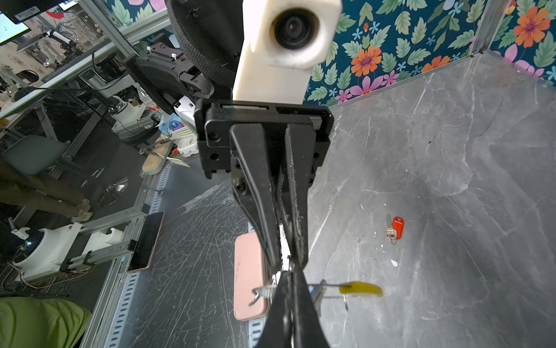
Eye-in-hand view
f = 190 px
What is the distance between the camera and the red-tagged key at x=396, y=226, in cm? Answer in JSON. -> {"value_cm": 42.3}
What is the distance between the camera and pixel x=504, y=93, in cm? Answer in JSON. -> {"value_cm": 52.5}
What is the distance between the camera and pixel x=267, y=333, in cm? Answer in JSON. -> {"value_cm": 6.0}
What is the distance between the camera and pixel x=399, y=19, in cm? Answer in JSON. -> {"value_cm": 58.8}
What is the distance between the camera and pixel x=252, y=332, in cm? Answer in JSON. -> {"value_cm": 6.1}
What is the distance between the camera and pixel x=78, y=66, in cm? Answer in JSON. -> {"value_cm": 57.6}
